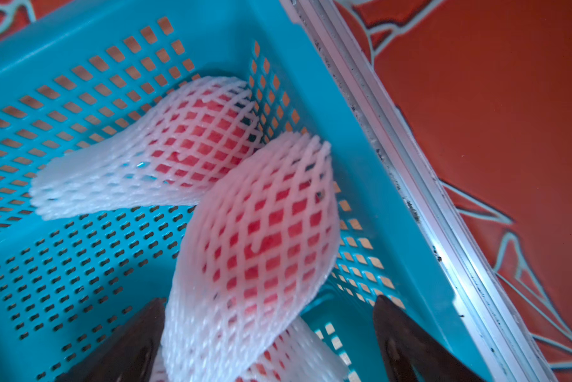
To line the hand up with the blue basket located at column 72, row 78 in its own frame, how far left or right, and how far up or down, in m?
left: 0.112, then up: 0.085

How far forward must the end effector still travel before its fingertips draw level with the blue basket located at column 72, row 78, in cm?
6.8

